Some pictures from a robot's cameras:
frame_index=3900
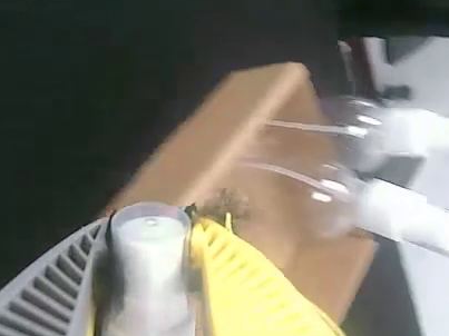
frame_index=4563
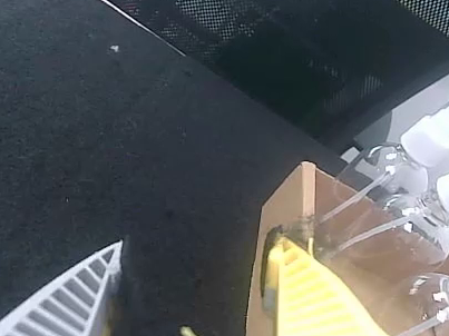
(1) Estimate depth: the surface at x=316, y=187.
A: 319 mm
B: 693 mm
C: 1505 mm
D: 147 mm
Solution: A
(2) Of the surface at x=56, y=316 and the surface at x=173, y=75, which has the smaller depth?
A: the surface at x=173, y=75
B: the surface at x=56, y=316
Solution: B
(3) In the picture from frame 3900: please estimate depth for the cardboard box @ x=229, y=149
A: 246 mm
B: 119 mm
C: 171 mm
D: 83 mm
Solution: A
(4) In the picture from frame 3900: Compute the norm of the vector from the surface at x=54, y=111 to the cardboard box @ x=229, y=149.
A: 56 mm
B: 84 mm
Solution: B
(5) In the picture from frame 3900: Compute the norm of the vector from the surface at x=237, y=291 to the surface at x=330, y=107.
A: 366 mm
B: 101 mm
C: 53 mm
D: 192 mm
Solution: D
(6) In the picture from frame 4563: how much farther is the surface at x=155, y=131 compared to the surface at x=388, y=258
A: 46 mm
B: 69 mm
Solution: A
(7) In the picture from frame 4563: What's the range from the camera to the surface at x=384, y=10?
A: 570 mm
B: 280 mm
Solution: A
